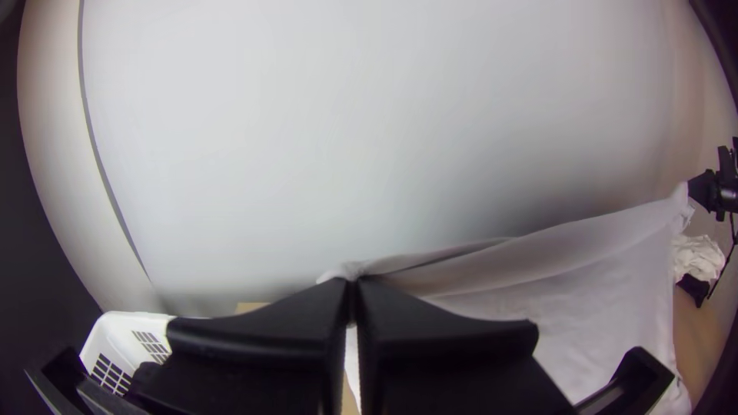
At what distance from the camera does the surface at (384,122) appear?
0.398 m
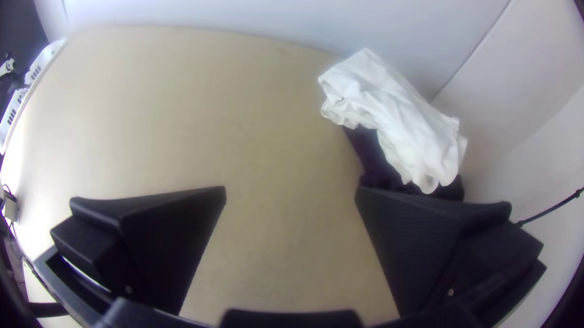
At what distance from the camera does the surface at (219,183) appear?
0.300 m
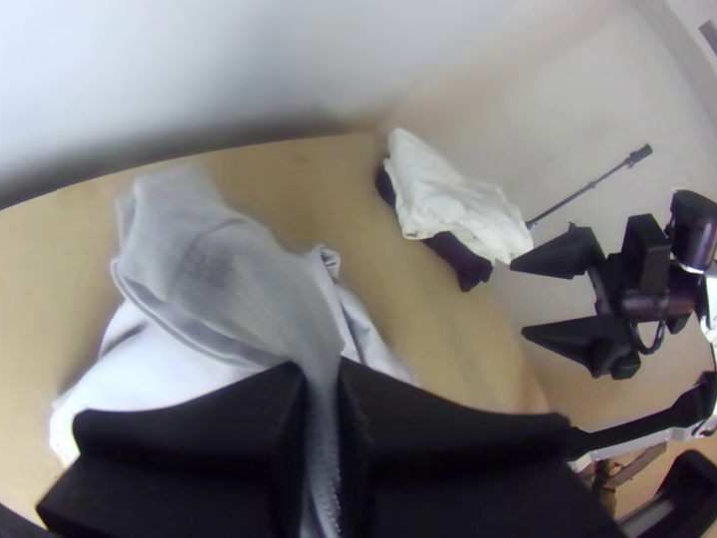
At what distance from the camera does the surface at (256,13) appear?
0.322 m
